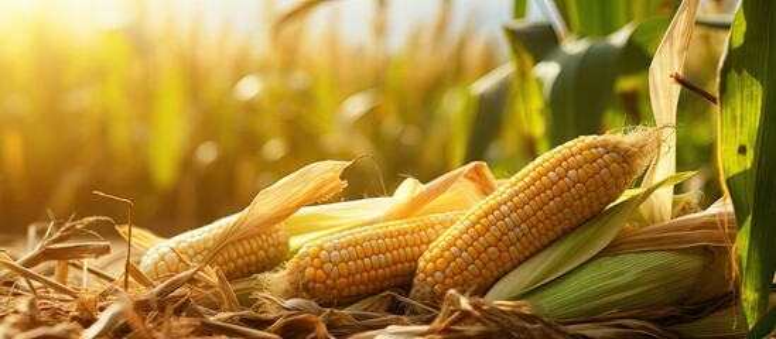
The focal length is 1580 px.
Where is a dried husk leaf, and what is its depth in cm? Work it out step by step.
Location: (395, 206)
Edges: (290, 232), (494, 181)
Size in the image = √((494 - 290)² + (232 - 181)²) = 210 px
Physical size ≈ 15.8 cm
Depth = focal length · physical size / size in the image = 1580 · 15.8 / 210 = 118.9 cm
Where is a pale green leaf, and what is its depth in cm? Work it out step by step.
Location: (573, 246)
Edges: (486, 298), (693, 173)
Size in the image = √((693 - 486)² + (298 - 173)²) = 242 px
Physical size ≈ 15.9 cm
Depth = focal length · physical size / size in the image = 1580 · 15.9 / 242 = 103.8 cm
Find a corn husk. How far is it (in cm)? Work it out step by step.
Location: (648, 269)
Edges: (523, 300), (732, 238)
Size in the image = √((732 - 523)² + (300 - 238)²) = 218 px
Physical size ≈ 14.1 cm
Depth = focal length · physical size / size in the image = 1580 · 14.1 / 218 = 102.2 cm
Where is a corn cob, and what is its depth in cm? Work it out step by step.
Location: (533, 211)
Edges: (412, 293), (657, 129)
Size in the image = √((657 - 412)² + (293 - 129)²) = 295 px
Physical size ≈ 19.4 cm
Depth = focal length · physical size / size in the image = 1580 · 19.4 / 295 = 103.9 cm
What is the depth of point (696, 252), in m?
1.023
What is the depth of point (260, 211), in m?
1.151
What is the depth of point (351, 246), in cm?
106.9
